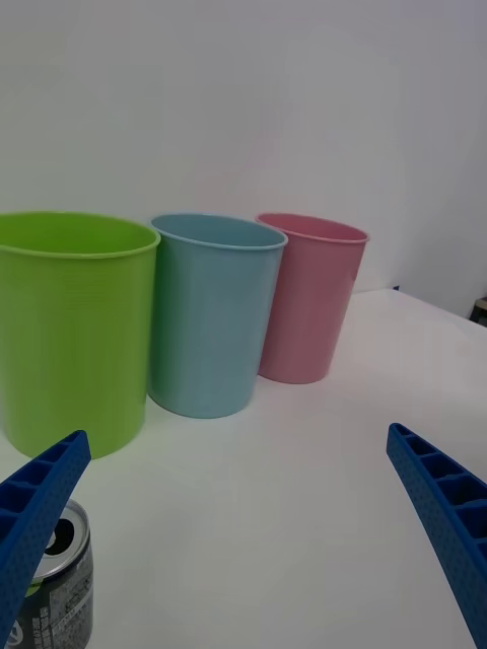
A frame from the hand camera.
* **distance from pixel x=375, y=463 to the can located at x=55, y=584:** 353 millimeters
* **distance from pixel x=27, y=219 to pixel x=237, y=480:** 343 millimeters
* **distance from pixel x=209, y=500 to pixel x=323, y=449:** 156 millimeters
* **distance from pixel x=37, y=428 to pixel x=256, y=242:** 331 millimeters
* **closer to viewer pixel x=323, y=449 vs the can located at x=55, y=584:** the can located at x=55, y=584
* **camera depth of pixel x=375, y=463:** 456 millimeters
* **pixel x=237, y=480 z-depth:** 410 millimeters
